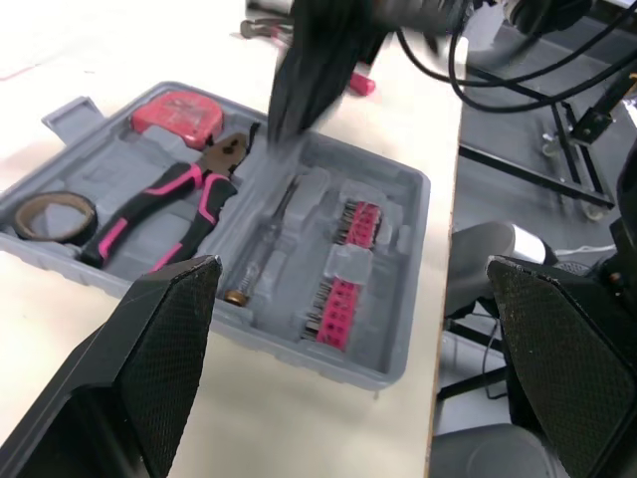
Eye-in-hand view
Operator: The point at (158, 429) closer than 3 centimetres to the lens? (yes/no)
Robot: no
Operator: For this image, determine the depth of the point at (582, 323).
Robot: 7 centimetres
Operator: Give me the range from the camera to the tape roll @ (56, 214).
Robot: 23 centimetres
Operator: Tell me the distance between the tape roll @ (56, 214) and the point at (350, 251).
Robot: 18 centimetres
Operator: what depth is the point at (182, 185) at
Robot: 26 centimetres
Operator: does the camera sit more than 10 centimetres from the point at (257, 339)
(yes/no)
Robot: yes
